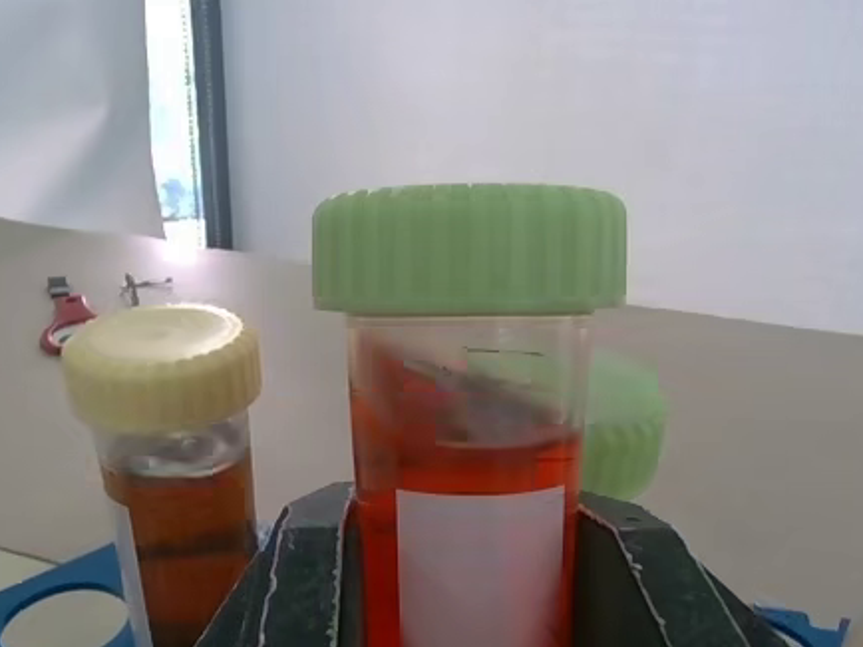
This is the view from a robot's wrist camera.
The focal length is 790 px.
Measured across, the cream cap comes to 3.3 cm.
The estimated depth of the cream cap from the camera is 13.1 cm.
